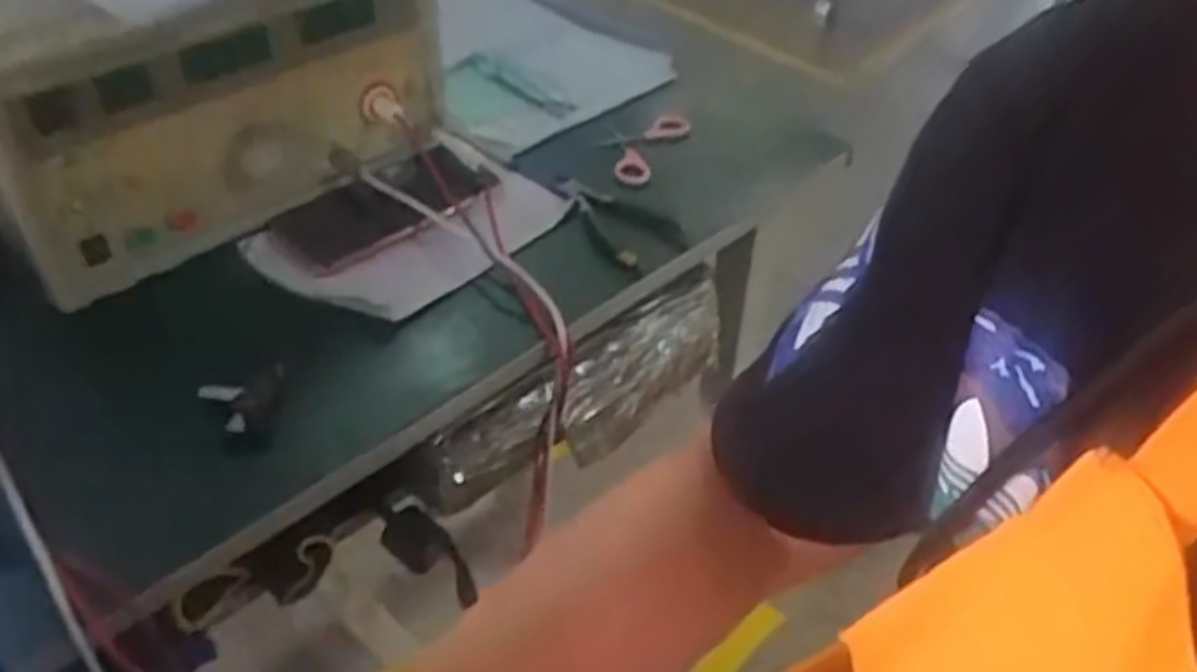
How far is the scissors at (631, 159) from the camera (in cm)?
85.2
